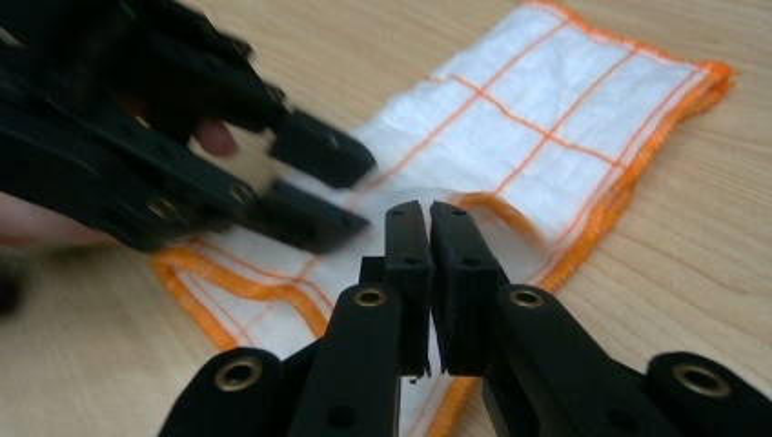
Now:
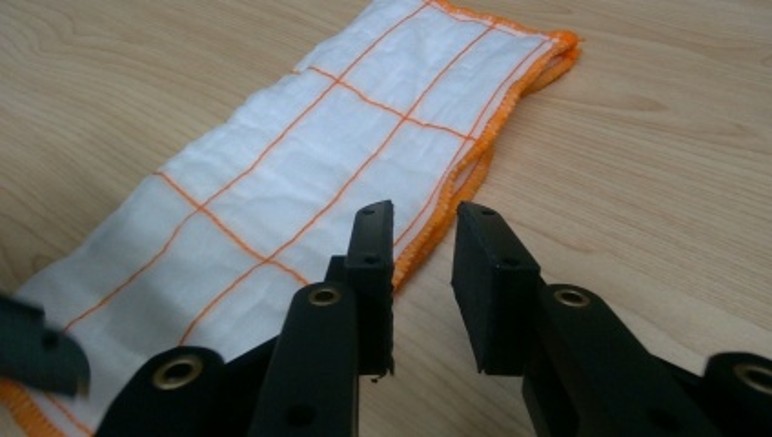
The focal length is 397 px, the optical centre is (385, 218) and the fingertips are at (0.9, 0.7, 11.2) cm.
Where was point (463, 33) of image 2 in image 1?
[604, 56]
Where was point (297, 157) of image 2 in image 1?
[443, 163]
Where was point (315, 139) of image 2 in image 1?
[460, 147]
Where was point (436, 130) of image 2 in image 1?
[581, 152]
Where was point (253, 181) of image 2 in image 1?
[401, 180]
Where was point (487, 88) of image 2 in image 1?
[638, 115]
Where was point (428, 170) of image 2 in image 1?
[575, 191]
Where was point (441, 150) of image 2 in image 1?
[588, 173]
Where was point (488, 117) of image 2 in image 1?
[639, 145]
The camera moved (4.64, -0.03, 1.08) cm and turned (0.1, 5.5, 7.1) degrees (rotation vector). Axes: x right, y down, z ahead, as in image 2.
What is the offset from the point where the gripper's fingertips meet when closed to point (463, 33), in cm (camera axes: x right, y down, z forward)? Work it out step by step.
Same point in image 1: (604, 56)
Lens distortion: small
Without the rotation = (604, 56) rotated by (-0.1, -5.5, -7.1) degrees = (536, 41)
Parallax in x = 536 − 463 = 73 px
Pixels from centre = 536 − 385 = 151 px
Depth = (focal length × move right − pixels from centre × move ahead) ÷ parallax = (397 × 4.64 − 151 × 1.08) ÷ 73 = (1842.08 − 163.08) ÷ 73 = 1679 ÷ 73 = 23.0 cm
Right of the camera = (x − centre x) × depth ÷ focal length = (463 − 385) × 23.0 ÷ 397 = 4.5 cm
Down from the camera = (y − centre y) × depth ÷ focal length = (33 − 218) × 23.0 ÷ 397 = -10.7 cm
From the fingertips = (right, down, depth) − fingertips = (4.5, -10.7, 23.0) − (0.9, 0.7, 11.2) = (3.6, -11.4, 11.8) cm
If I closed now, would that point be between the fingertips? no
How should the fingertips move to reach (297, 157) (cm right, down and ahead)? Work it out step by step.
Same point in image 1: (443, 163)
Lens distortion: small
Without the rotation = (443, 163) rotated by (-0.1, -5.5, -7.1) degrees = (397, 160)
Parallax in x = 397 − 297 = 100 px
Pixels from centre = 397 − 385 = 12 px
Depth = (focal length × move right − pixels from centre × move ahead) ÷ parallax = (397 × 4.64 − 12 × 1.08) ÷ 100 = (1842.08 − 12.96) ÷ 100 = 1829.12 ÷ 100 = 18.3 cm
Right of the camera = (x − centre x) × depth ÷ focal length = (297 − 385) × 18.3 ÷ 397 = -4.1 cm
Down from the camera = (y − centre y) × depth ÷ focal length = (157 − 218) × 18.3 ÷ 397 = -2.8 cm
From the fingertips = (right, down, depth) − fingertips = (-4.1, -2.8, 18.3) − (0.9, 0.7, 11.2) = (-5.0, -3.5, 7.1) cm
If I closed now, would that point be between the fingertips? no
